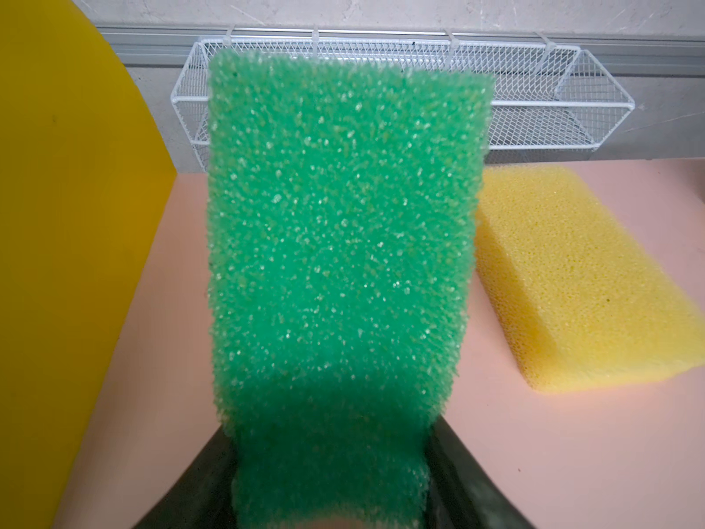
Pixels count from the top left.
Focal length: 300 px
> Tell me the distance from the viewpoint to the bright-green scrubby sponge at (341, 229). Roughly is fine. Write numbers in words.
Sixty-one millimetres
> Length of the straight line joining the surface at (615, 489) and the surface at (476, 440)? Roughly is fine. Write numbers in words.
Forty-eight millimetres
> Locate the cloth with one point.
Can't see any cloth
